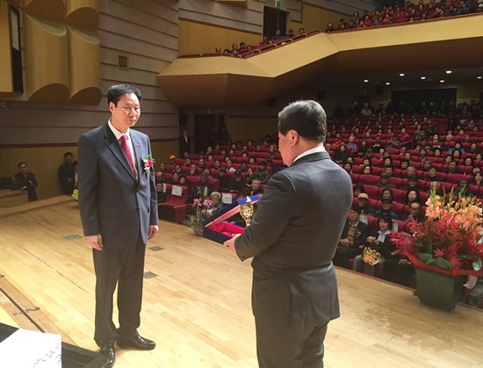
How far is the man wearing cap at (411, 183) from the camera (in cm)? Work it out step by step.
Edge pixels: (402, 187), (418, 187)
Actual span ≈ 19.5 cm
Span in the image = 418 - 402 = 16 px
Focal length ≈ 410 px
Distance = focal length * actual span / span in the image = 410 * 19.5 / 16 = 499.7 cm
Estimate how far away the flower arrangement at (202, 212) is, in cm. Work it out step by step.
Edge pixels: (199, 198), (199, 224)
Actual span ≈ 28.3 cm
Span in the image = 224 - 198 = 26 px
Distance = focal length * actual span / span in the image = 410 * 28.3 / 26 = 446.3 cm
